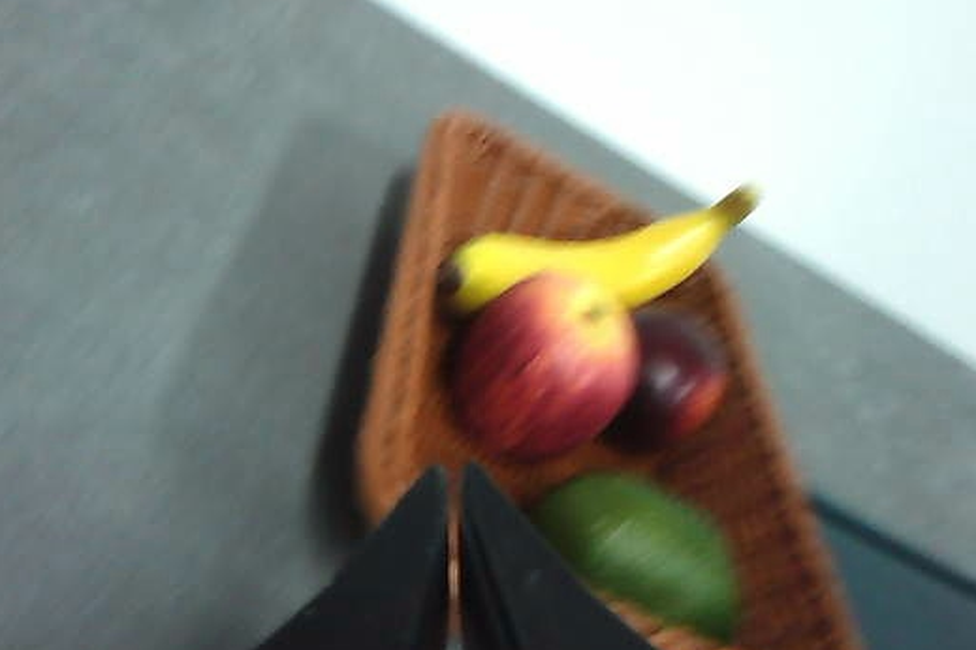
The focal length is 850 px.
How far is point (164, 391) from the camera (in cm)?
30.9
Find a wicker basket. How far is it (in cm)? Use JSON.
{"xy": [405, 342], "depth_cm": 29.8}
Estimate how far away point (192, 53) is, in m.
0.507
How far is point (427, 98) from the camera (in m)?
0.644
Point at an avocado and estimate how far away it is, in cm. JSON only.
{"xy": [647, 547], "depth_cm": 28.7}
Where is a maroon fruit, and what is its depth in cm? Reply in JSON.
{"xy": [679, 378], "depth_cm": 38.4}
